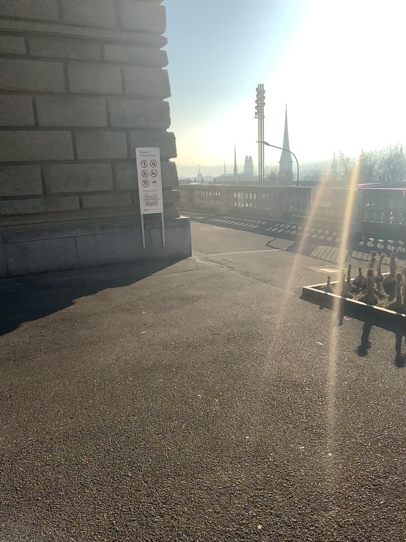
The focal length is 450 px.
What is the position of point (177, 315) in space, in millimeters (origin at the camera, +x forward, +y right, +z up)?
(4812, -262, -539)

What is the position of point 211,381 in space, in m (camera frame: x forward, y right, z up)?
(3.35, 0.07, -0.86)

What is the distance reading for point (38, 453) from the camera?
2.53 meters

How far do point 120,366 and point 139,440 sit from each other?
1.08 m

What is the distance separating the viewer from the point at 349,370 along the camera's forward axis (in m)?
3.45

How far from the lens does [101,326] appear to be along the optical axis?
457 cm

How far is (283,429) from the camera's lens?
267 centimetres

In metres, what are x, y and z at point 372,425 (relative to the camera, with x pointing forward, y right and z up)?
(2.69, 1.02, -0.96)

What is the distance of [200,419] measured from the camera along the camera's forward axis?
111 inches

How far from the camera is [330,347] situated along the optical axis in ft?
10.5

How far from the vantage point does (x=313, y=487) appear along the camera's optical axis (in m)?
2.18

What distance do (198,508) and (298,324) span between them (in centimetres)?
267

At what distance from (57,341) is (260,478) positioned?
259 centimetres

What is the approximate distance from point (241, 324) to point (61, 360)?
177cm

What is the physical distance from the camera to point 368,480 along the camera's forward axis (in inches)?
87.3

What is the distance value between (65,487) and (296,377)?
1806mm

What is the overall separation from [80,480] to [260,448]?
0.97 meters

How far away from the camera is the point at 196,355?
3.82 m
